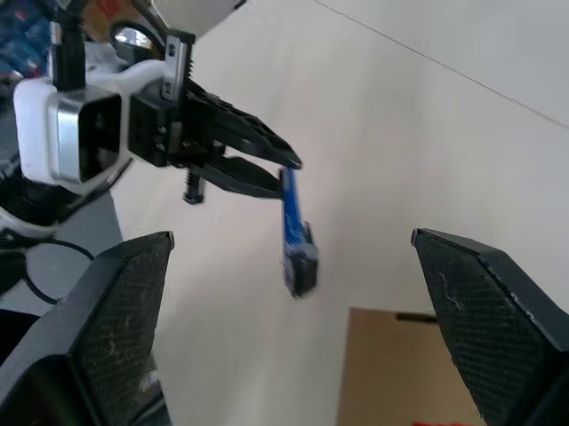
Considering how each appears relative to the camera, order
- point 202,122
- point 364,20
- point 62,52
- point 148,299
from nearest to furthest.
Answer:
point 148,299 → point 62,52 → point 202,122 → point 364,20

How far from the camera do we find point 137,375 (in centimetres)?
7.4

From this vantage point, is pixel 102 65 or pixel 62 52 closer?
pixel 62 52

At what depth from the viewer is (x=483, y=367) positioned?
0.069 metres

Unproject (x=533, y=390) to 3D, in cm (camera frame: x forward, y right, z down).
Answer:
(5.8, 4.3, 3.0)

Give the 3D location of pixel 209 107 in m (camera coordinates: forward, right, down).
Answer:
(0.206, -0.040, -0.062)

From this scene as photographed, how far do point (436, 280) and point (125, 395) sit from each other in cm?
7.6

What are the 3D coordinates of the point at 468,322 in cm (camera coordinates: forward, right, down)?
(7.4, 4.1, 2.4)

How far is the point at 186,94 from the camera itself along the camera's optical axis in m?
0.201

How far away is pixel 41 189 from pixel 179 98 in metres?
0.127

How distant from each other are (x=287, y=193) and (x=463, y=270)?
108 mm

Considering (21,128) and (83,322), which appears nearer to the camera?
(83,322)

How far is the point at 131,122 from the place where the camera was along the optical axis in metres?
0.199

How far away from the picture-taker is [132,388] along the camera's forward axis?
0.071 meters

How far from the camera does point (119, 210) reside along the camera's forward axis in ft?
1.507

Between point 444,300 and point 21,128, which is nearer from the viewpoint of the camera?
point 444,300

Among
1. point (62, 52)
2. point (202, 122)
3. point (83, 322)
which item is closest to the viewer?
point (83, 322)

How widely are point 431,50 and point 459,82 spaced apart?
6.5 centimetres

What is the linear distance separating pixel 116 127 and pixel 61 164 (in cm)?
3.9

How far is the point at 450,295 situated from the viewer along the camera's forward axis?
82 millimetres

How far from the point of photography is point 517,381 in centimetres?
6.0

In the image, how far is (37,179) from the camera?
0.165 metres

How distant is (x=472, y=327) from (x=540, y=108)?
0.944 ft
